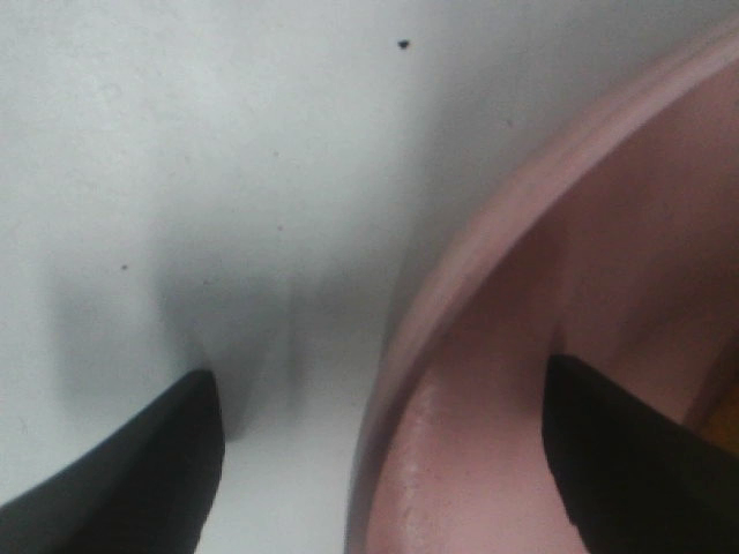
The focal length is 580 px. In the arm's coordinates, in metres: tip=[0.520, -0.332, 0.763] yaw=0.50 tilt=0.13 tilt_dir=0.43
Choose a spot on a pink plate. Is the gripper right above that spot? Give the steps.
Pink plate: pixel (462, 266)
Going straight down, the gripper lands at: (370, 406)
Error right in the image ≈ 0.016 m
Error up in the image ≈ 0.033 m
Image right, in the arm's axes = (cos(yaw), sin(yaw)) = (cos(0.50), sin(0.50)) = (0.878, 0.479)
Image up, in the arm's axes = (-sin(yaw), cos(yaw)) = (-0.479, 0.878)
Move = error right * image right + error up * image up = 0.016 * (0.878, 0.479) + 0.033 * (-0.479, 0.878) = (-0.002, 0.037) m
Goal = tip + move = (0.520, -0.332) + (-0.002, 0.037) = (0.518, -0.295) m
Length of the move = sqrt((-0.002)^2 + 0.037^2) = 0.037 m
Lined up (within 0.02 m)? 0.037 >= 0.02, so no
